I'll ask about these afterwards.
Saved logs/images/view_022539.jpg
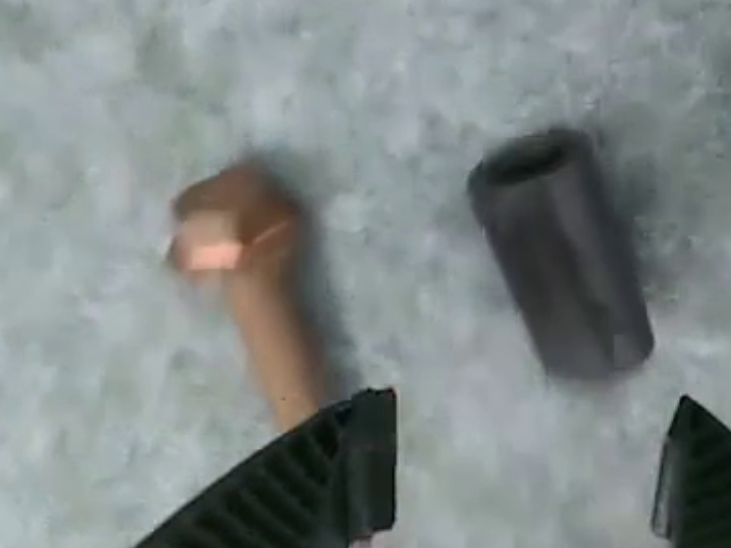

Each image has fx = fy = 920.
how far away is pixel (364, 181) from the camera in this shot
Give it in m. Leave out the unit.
0.141
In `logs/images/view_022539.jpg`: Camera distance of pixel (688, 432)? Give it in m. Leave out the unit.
0.116
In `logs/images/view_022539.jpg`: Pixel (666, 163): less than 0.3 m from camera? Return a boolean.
true
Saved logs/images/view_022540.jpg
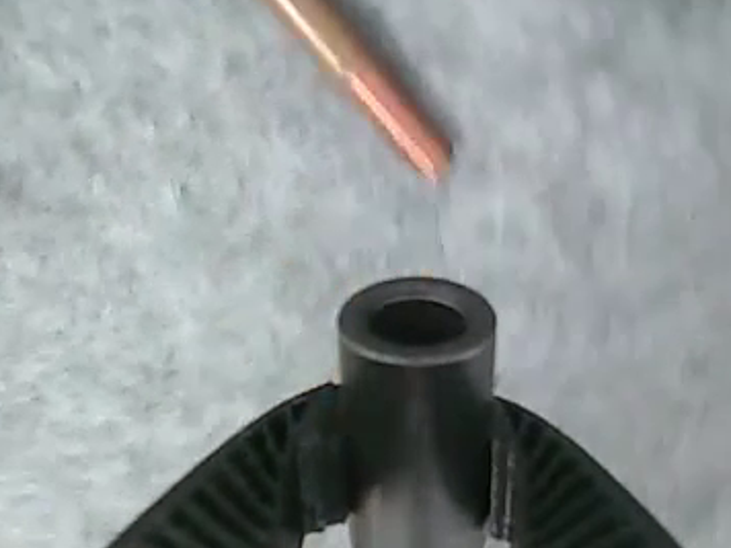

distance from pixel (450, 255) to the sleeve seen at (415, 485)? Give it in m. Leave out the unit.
0.094
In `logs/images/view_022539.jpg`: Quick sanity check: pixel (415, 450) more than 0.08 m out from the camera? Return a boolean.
true
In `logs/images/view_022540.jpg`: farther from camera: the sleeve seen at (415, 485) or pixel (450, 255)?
pixel (450, 255)
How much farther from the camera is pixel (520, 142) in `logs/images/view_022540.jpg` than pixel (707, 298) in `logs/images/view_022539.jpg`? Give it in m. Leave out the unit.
0.050
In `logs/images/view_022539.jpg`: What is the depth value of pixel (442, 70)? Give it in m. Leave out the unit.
0.131
